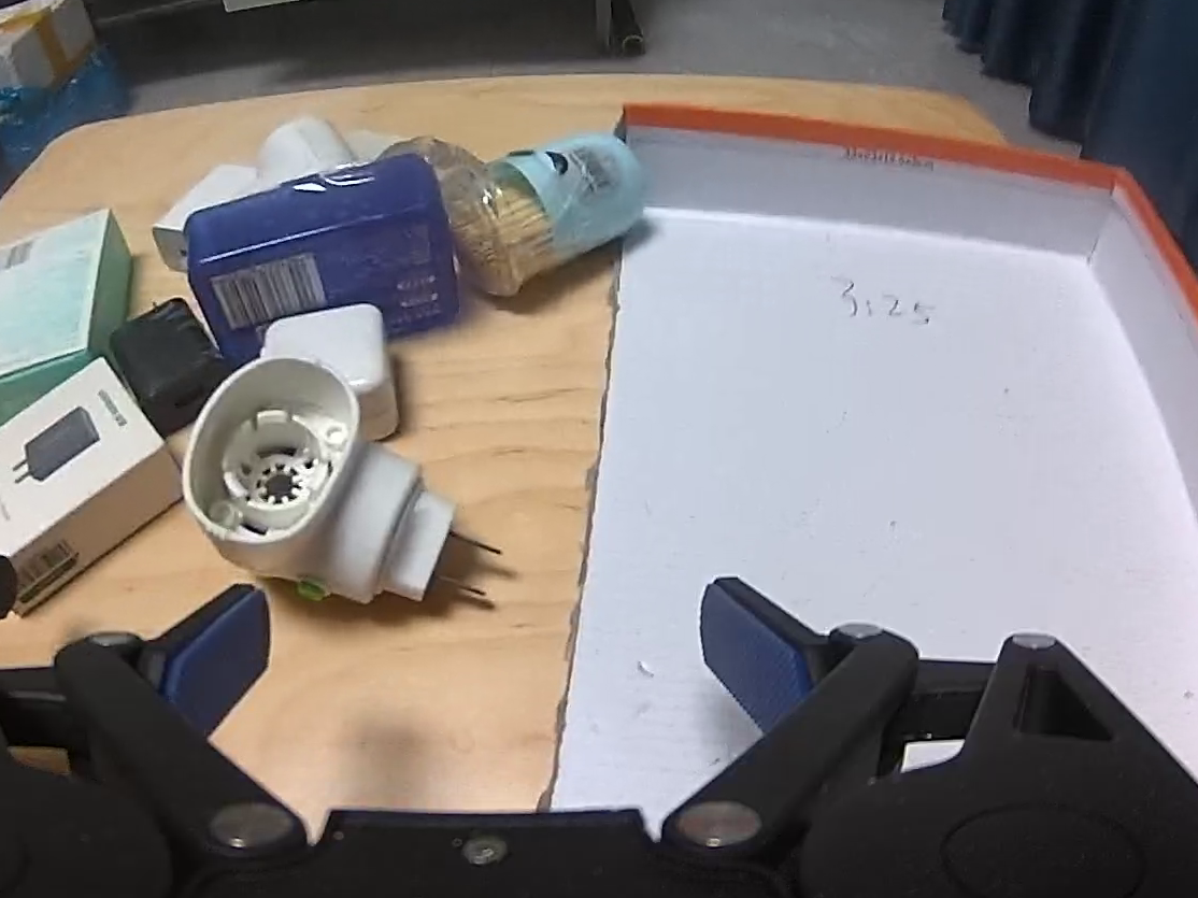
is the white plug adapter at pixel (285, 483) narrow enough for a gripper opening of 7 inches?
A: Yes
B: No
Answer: A
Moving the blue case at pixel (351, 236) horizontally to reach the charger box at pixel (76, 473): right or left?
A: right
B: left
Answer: B
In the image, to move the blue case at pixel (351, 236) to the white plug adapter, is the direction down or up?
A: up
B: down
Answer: B
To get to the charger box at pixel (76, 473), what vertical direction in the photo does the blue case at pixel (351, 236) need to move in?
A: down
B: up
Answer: A
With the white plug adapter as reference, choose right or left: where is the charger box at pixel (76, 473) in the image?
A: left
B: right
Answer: A
